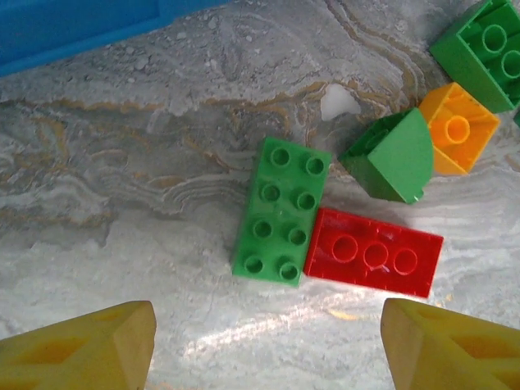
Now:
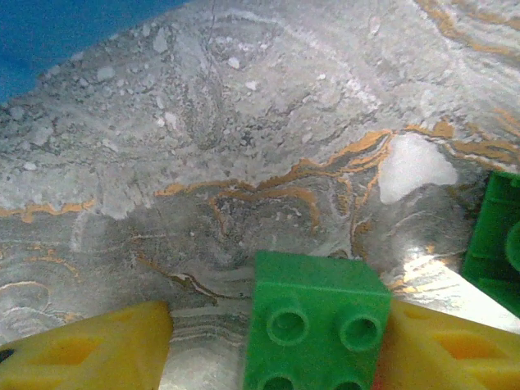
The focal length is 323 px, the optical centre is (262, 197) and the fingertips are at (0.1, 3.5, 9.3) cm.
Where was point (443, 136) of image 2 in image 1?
[353, 87]
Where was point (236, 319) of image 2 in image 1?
[239, 183]
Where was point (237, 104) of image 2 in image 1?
[249, 59]
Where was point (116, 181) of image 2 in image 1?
[179, 93]
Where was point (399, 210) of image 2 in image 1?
[331, 125]
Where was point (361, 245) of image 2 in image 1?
[311, 143]
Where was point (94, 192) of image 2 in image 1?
[166, 99]
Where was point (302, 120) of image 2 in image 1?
[281, 71]
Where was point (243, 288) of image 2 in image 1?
[245, 164]
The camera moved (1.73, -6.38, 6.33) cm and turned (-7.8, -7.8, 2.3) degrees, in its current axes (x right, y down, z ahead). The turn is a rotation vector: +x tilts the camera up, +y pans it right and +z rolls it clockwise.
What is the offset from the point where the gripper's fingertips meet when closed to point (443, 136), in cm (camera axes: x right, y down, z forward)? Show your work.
Match in image 1: (353, 87)
Lens distortion: small
Without the rotation = (353, 87) rotated by (7.8, 7.8, -2.3) degrees = (404, 23)
Disparity in y = 23 − 136 = -113 px
Pixels from centre = 23 − 197 = -174 px
Depth = (focal length × move down − pixels from centre × move ahead) ÷ disparity = (323 × (-6.38) − (-174) × 6.33) ÷ (-113) = (-2060.74 − (-1101.42)) ÷ (-113) = -959.32 ÷ (-113) = 8.5 cm
Right of the camera = (x − centre x) × depth ÷ focal length = (443 − 262) × 8.5 ÷ 323 = 4.8 cm
Down from the camera = (y − centre y) × depth ÷ focal length = (136 − 197) × 8.5 ÷ 323 = -1.6 cm
Offset = (right, down, depth) − fingertips = (4.8, -1.6, 8.5) − (0.1, 3.5, 9.3) = (4.7, -5.1, -0.8) cm
Between the fingers? no
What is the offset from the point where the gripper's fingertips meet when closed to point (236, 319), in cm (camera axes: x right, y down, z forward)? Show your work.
Match in image 1: (239, 183)
Lens distortion: small
Without the rotation = (239, 183) rotated by (7.8, 7.8, -2.3) degrees = (282, 138)
Disparity in y = 138 − 319 = -181 px
Pixels from centre = 138 − 197 = -59 px
Depth = (focal length × move down − pixels from centre × move ahead) ÷ disparity = (323 × (-6.38) − (-59) × 6.33) ÷ (-181) = (-2060.74 − (-373.47)) ÷ (-181) = -1687.27 ÷ (-181) = 9.3 cm
Right of the camera = (x − centre x) × depth ÷ focal length = (236 − 262) × 9.3 ÷ 323 = -0.7 cm
Down from the camera = (y − centre y) × depth ÷ focal length = (319 − 197) × 9.3 ÷ 323 = 3.5 cm
Offset = (right, down, depth) − fingertips = (-0.7, 3.5, 9.3) − (0.1, 3.5, 9.3) = (-0.8, 0.0, 0.0) cm
Between the fingers? yes
